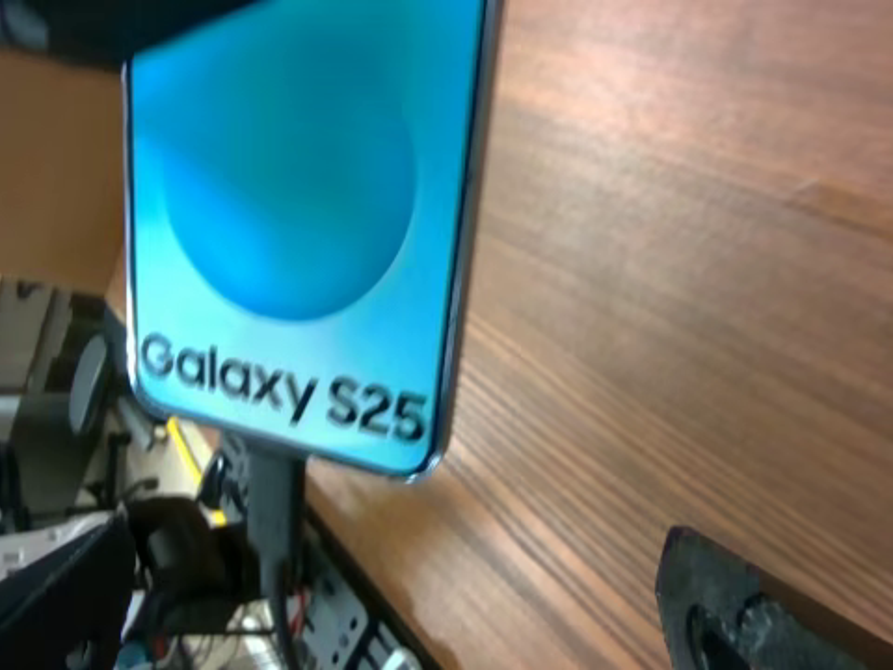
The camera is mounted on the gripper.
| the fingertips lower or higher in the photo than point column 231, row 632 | higher |
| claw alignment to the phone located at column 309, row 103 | 15 millimetres left / 64 millimetres up |
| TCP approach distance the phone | 37 millimetres |
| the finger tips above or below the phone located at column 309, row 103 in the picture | below |
